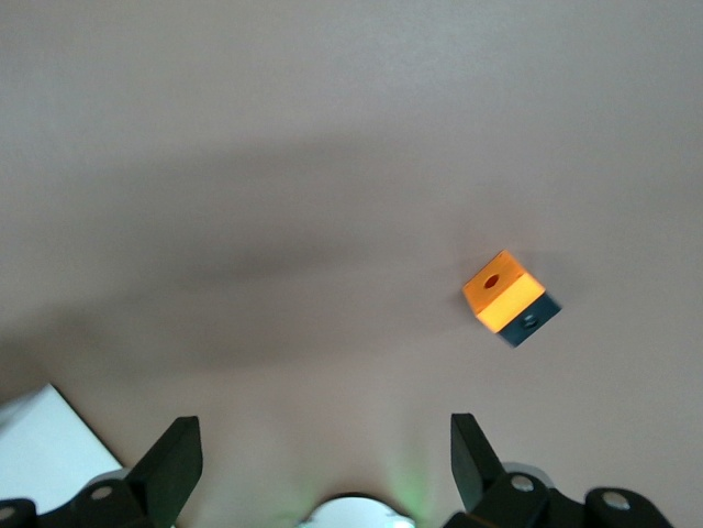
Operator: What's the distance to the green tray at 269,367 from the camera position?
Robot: I can't find the green tray in this picture.
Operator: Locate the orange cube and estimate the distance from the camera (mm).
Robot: 503,292, 461 mm
